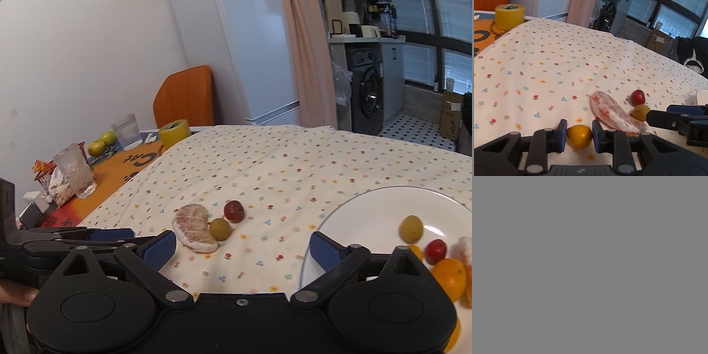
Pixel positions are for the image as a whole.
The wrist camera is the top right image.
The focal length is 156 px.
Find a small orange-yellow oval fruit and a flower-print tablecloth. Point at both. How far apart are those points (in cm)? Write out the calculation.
Small orange-yellow oval fruit: at (579, 136), depth ≈ 13.4 cm
Flower-print tablecloth: at (540, 63), depth ≈ 25.9 cm
Offset in the image plane ≈ 10.7 cm
Depth offset = 25.9 − 13.4 = 12.5 cm
Total distance = √(offset in the image plane² + depth offset²) = √(10.7² + 12.5²) = 16.5 cm
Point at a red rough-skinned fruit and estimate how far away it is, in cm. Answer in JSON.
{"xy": [638, 97], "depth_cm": 22.6}
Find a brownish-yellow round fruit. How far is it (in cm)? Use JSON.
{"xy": [640, 112], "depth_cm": 20.2}
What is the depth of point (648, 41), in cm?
226.6
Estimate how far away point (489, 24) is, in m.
0.343
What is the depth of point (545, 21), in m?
0.419
